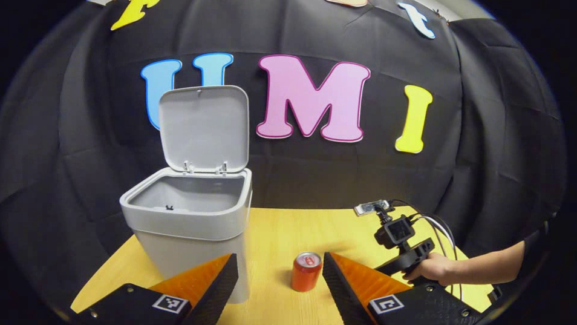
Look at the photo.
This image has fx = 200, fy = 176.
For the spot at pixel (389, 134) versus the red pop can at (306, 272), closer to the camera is the red pop can at (306, 272).
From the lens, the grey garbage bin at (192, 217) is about 21.0 cm away.
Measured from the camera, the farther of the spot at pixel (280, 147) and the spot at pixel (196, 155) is the spot at pixel (280, 147).
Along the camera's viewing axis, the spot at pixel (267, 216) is 69.4 cm out.
